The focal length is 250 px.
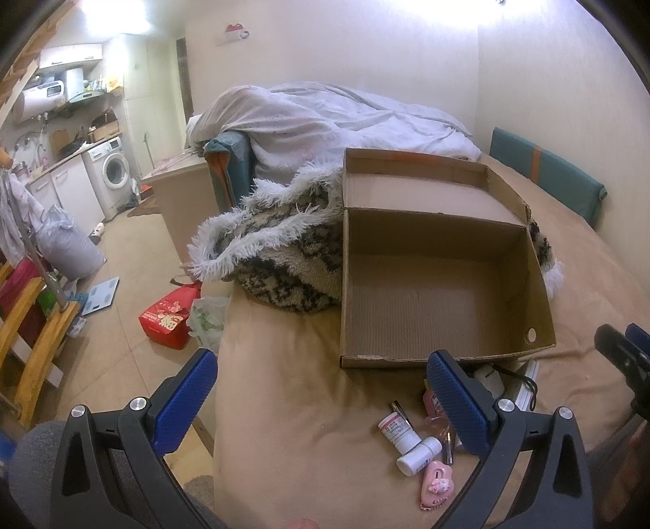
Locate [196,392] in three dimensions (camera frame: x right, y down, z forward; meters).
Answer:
(-0.052, 0.051, 0.082)

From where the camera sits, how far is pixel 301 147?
568mm

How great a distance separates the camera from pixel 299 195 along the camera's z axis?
0.392 meters

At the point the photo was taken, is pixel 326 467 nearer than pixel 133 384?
Yes

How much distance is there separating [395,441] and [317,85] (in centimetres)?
169.6

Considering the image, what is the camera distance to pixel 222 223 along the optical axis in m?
0.419

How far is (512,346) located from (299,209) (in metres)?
0.404

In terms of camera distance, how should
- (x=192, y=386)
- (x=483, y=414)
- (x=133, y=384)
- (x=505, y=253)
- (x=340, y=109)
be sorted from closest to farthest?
(x=483, y=414)
(x=192, y=386)
(x=505, y=253)
(x=133, y=384)
(x=340, y=109)

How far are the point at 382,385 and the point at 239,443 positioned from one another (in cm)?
18.6

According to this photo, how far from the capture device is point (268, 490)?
0.177 meters

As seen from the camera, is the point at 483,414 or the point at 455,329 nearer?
the point at 483,414

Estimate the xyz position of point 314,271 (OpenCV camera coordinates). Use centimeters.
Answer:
(-1.5, 1.0, 35.4)

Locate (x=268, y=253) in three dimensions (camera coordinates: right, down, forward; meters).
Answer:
(-0.082, -0.017, 0.360)

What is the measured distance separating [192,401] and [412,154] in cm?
47.7

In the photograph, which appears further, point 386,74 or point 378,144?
point 386,74

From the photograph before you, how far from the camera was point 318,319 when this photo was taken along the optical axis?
0.363 m

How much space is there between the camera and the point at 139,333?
856 millimetres

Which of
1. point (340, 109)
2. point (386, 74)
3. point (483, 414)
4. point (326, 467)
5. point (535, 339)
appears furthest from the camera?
point (386, 74)

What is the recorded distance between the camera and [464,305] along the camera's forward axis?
342 mm

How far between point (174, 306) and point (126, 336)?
0.327 meters

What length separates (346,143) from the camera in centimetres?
57.7

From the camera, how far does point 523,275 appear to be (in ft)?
0.961

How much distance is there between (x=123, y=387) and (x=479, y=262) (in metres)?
1.180
